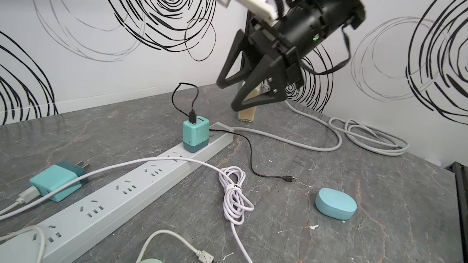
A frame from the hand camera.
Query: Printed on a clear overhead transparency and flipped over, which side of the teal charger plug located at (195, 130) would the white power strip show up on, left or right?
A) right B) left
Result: A) right
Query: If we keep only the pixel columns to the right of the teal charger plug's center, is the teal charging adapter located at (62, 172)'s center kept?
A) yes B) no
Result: B) no
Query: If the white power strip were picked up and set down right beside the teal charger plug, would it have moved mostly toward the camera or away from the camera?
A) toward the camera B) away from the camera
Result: B) away from the camera
